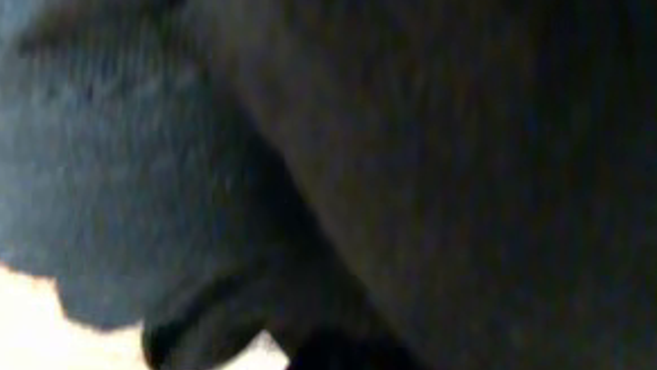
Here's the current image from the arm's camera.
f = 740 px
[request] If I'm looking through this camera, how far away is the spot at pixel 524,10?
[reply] Around 8.4 cm.
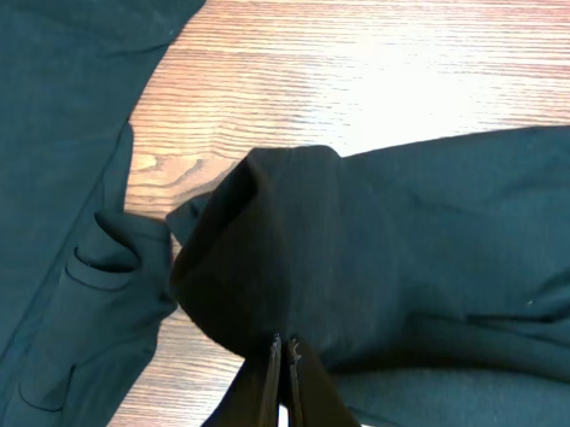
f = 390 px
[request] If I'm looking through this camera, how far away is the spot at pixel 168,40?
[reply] Around 32.0 cm.
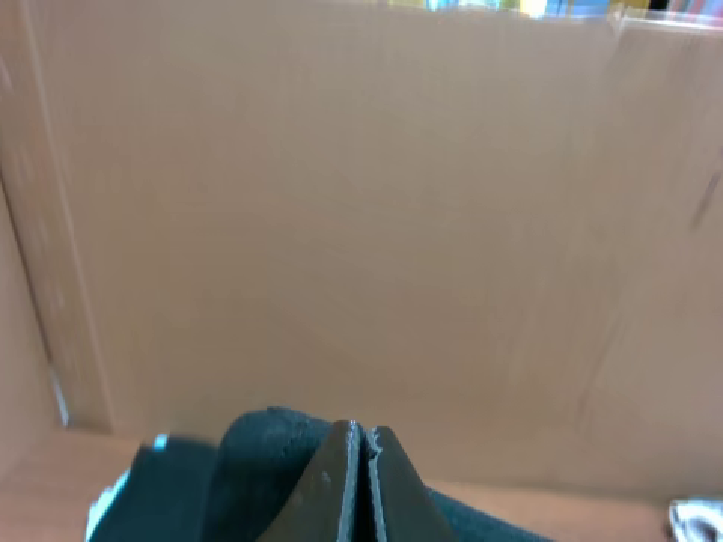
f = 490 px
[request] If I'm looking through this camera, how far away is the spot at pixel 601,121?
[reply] Around 58.1 cm.
